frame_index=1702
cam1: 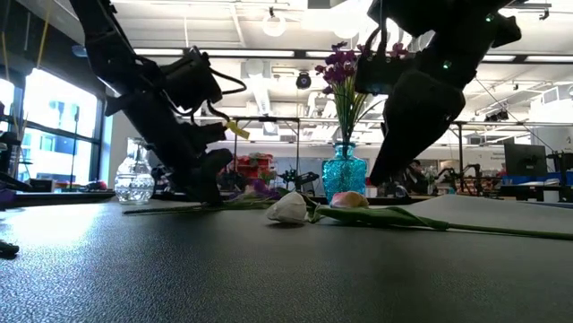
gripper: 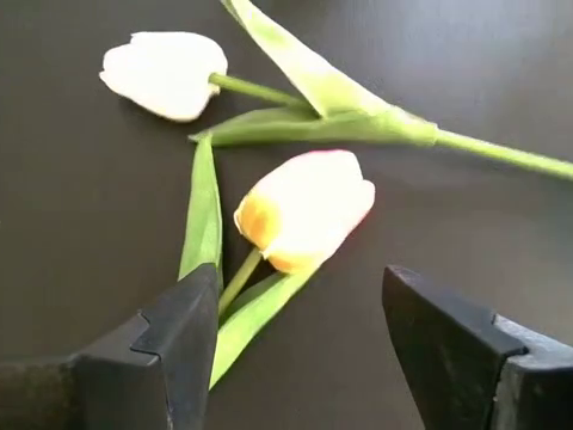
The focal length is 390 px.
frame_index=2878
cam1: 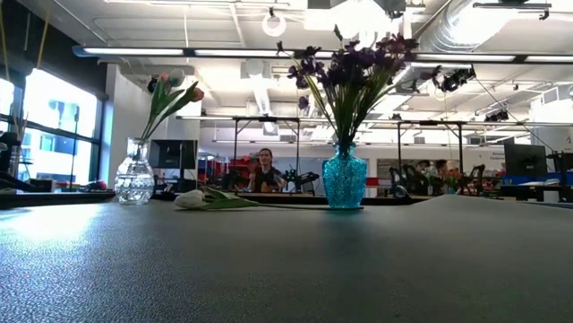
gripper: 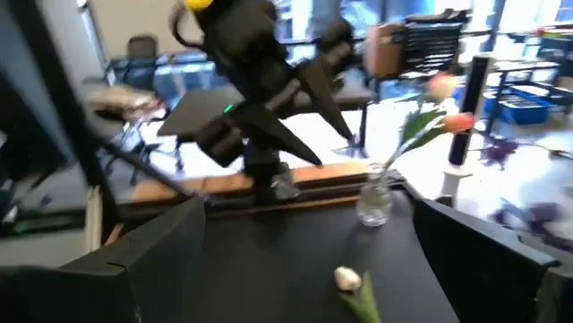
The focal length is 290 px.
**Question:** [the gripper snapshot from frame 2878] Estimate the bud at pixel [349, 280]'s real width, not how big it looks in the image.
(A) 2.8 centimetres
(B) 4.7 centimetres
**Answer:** (B) 4.7 centimetres

